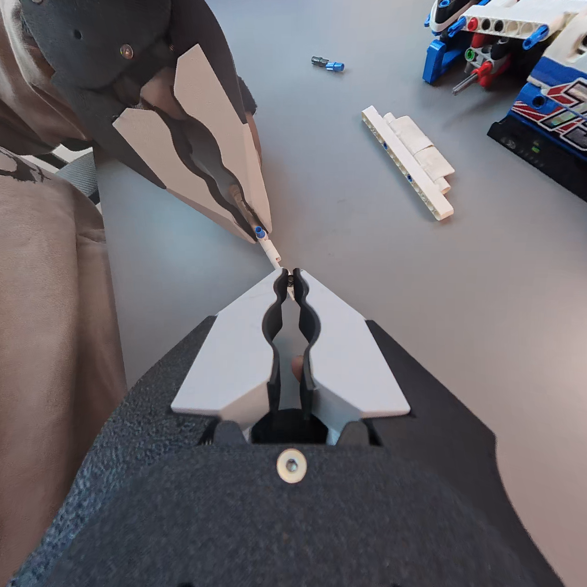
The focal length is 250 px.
| depth reading for the long white beam assembly @ (410, 165) (cm) | 16.1 |
| nearest pick (the surface at (530, 156), the surface at (509, 412)) | surface at (509, 412) |
| the surface at (31, 570) range from camera (cm) | 4.0 |
| estimated depth of the surface at (538, 238) (cm) | 13.8 |
| the surface at (85, 523)/the surface at (570, 508) closer to camera | surface at (85, 523) |
| point-to-point distance the long white beam assembly @ (410, 165)–the surface at (570, 508) (cm) | 19.4 |
| camera range to the surface at (332, 118) (cm) | 19.6 |
| straight-line distance the surface at (332, 118) to the surface at (31, 570) (cm) | 25.3 |
